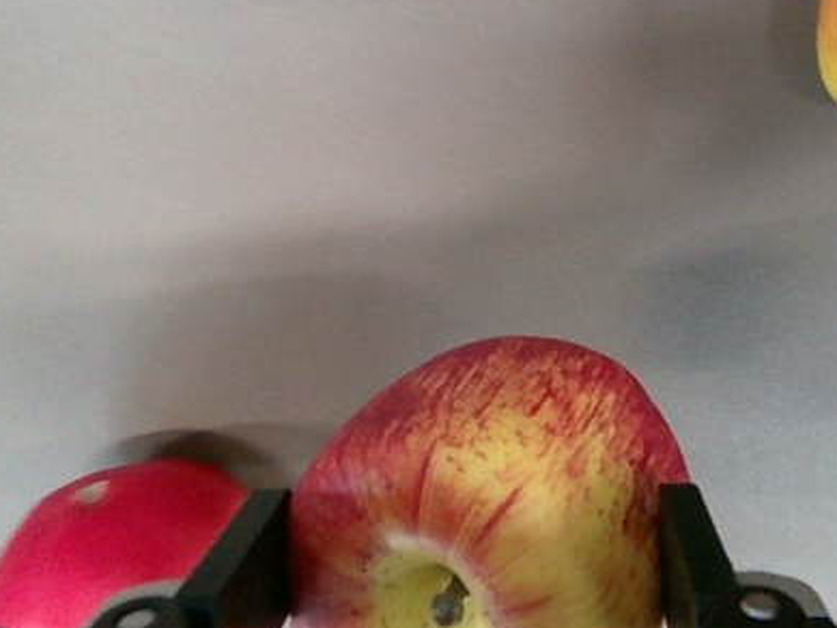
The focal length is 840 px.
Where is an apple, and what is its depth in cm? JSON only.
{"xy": [472, 540], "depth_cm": 12.7}
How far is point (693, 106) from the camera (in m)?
0.19
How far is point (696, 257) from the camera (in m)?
0.21
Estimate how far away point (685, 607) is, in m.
0.12
